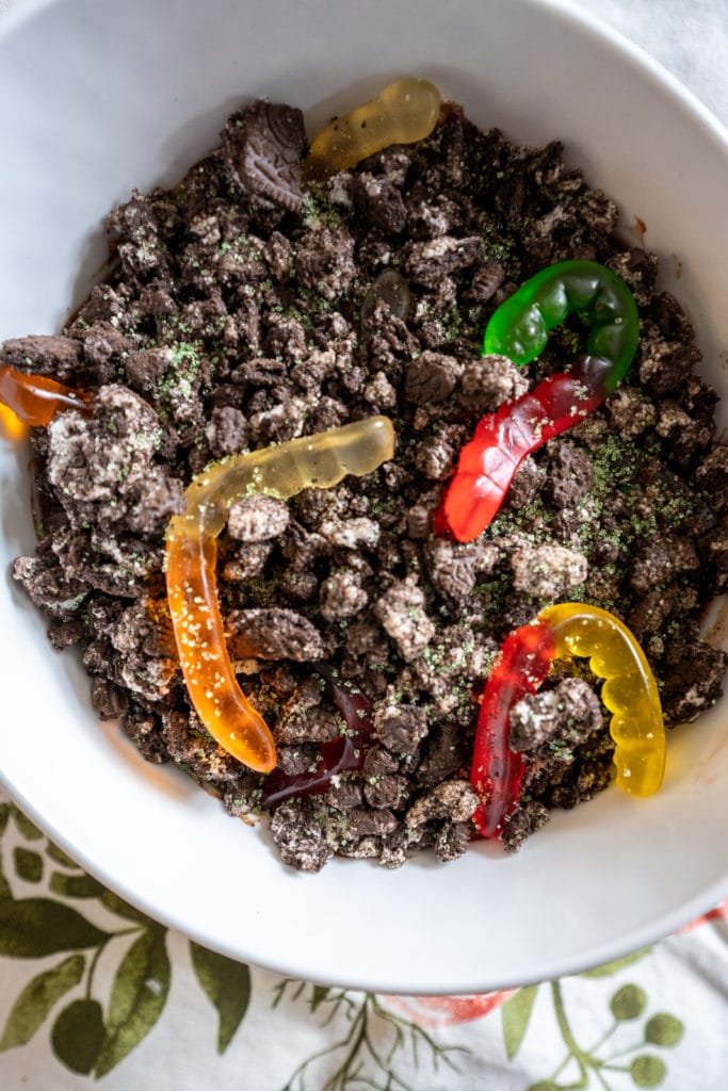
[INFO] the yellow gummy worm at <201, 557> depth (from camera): 10 in
